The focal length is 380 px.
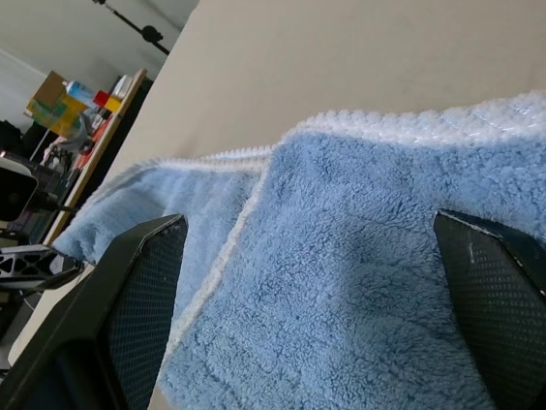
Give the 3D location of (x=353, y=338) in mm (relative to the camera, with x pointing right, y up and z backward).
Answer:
(20, -32, -93)

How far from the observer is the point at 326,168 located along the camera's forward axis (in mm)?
125

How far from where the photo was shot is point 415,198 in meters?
0.105

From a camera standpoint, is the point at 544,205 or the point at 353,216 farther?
the point at 353,216

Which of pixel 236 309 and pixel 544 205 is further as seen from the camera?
pixel 236 309

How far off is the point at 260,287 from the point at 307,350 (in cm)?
2.7

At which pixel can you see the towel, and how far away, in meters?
(356, 257), 0.105 meters

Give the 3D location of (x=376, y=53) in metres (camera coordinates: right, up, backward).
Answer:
(0.049, 0.072, -0.181)

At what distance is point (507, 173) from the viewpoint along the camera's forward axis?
87 millimetres

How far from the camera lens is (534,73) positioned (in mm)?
113

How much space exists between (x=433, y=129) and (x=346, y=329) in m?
0.059

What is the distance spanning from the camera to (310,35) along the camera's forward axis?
247 mm

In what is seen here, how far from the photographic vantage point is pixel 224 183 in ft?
0.646

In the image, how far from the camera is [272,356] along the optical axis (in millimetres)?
106

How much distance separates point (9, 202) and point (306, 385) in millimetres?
281

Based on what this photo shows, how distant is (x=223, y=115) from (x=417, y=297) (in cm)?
24.6

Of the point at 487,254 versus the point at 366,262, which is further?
the point at 366,262

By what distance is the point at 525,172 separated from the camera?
0.084 meters
